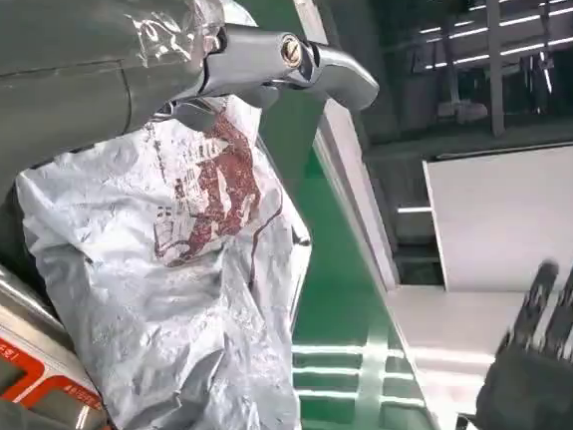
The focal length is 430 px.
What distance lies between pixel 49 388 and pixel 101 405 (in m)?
0.037

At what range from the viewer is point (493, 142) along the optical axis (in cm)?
291.6

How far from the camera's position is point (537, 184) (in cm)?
293.5

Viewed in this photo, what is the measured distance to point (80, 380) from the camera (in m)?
0.232

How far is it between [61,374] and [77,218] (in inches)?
3.29

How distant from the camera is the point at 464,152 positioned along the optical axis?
119.12 inches

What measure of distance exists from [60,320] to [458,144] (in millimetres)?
3145

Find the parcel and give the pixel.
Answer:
(185, 300)

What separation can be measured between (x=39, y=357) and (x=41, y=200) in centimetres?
8.1

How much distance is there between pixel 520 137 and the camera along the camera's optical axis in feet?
9.332

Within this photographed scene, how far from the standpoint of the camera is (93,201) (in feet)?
0.785

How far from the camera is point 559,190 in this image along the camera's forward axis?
9.557ft

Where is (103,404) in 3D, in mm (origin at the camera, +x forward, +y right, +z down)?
(242, -107, 110)

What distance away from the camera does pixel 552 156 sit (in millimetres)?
2787

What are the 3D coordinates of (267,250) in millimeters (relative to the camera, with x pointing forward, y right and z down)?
(413, -19, 35)
